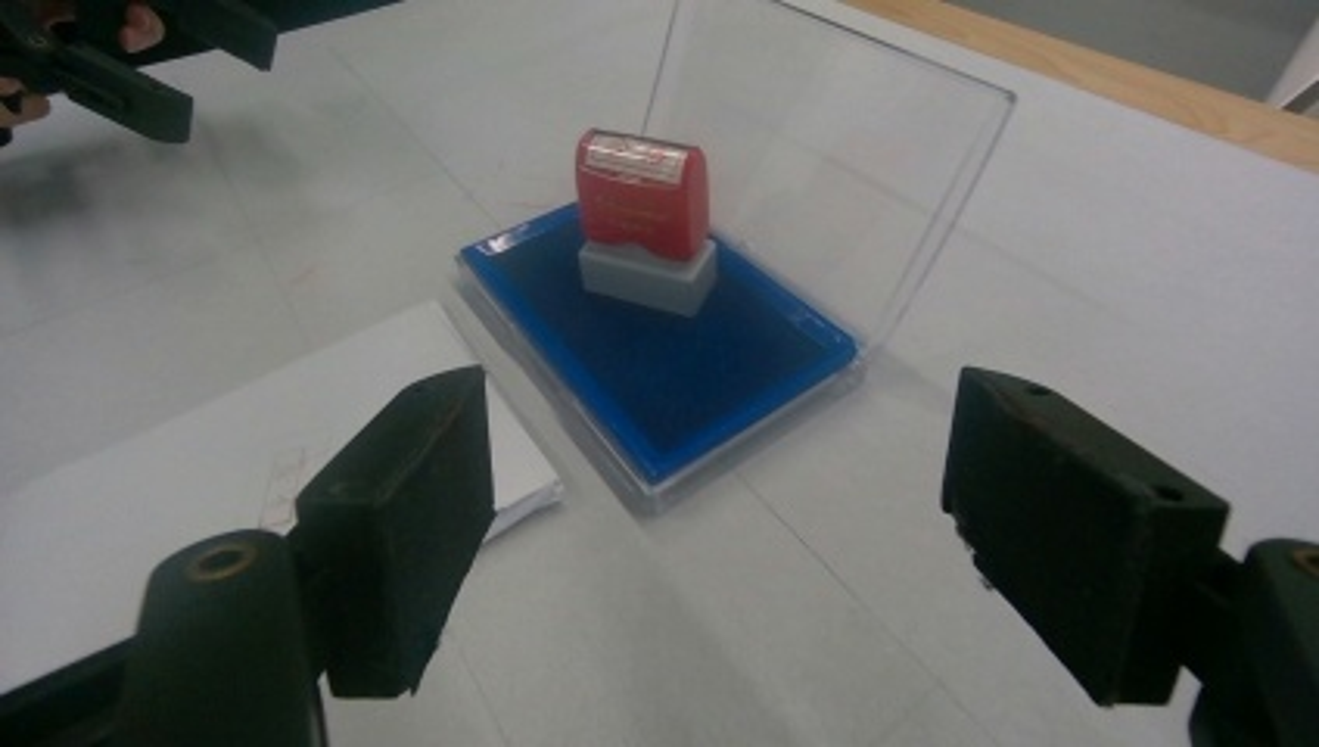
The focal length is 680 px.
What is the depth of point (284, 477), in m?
0.20
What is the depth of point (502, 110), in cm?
37.3
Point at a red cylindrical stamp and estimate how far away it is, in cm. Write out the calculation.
Position in the image: (642, 182)
Opposite edges: (577, 184), (708, 208)
Apparent span = sqrt((708 - 577)^2 + (208 - 184)^2) = 133 px
True span ≈ 4.2 cm
Depth = focal length * true span / apparent span = 680 * 4.2 / 133 = 21.5 cm
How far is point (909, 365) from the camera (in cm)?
22.8
